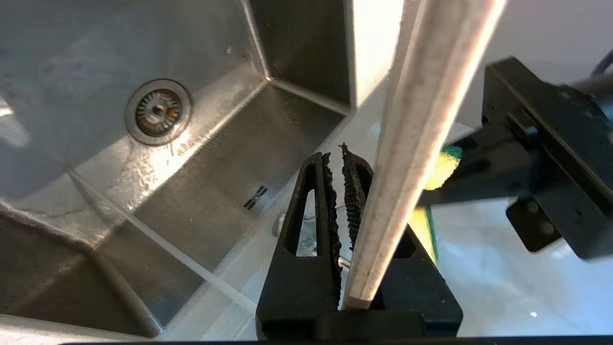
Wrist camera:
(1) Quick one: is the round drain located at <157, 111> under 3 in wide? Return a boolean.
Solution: False
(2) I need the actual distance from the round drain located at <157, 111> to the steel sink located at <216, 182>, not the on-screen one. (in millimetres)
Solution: Approximately 153 mm.
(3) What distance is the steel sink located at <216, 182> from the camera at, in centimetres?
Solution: 55.8 cm.
